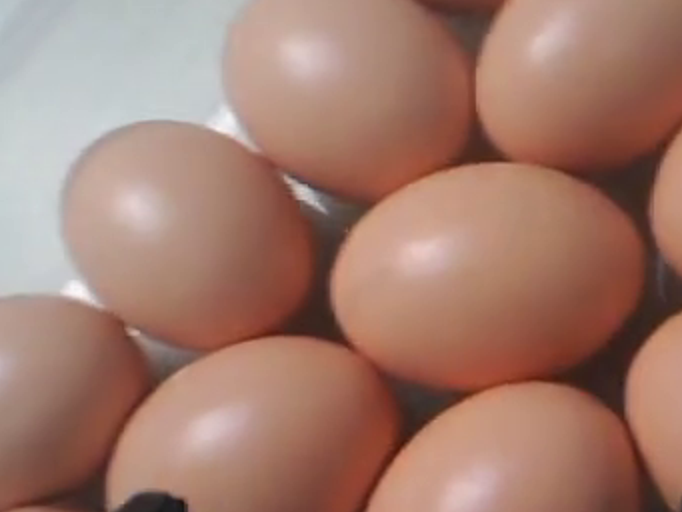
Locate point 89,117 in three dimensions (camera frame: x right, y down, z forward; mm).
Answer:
(-62, -34, 255)

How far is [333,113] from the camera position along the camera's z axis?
0.602 ft

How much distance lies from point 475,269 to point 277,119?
0.168 ft

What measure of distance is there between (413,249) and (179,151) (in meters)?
0.05

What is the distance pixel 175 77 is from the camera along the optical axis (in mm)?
249

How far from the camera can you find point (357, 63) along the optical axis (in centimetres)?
18.2

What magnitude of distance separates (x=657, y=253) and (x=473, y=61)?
2.05 inches

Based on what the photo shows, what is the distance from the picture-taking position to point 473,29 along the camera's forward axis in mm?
195

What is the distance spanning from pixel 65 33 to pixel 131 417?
11.7cm

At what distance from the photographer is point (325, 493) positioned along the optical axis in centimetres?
16.7

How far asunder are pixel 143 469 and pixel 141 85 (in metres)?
0.11

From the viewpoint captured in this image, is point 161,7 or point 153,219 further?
point 161,7

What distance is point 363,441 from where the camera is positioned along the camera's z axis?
0.556 feet

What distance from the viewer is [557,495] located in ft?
0.48

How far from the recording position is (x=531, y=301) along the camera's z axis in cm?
16.1

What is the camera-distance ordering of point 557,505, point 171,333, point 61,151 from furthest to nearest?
point 61,151 → point 171,333 → point 557,505

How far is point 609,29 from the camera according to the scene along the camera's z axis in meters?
0.17

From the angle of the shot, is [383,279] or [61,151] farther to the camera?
[61,151]

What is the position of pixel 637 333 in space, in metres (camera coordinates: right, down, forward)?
(0.058, 0.015, 0.189)

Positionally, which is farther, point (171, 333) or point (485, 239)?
point (171, 333)

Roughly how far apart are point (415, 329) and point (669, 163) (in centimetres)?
5.3

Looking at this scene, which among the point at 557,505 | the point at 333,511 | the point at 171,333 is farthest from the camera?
the point at 171,333

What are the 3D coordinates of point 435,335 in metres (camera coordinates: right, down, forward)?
(0.016, 0.013, 0.167)
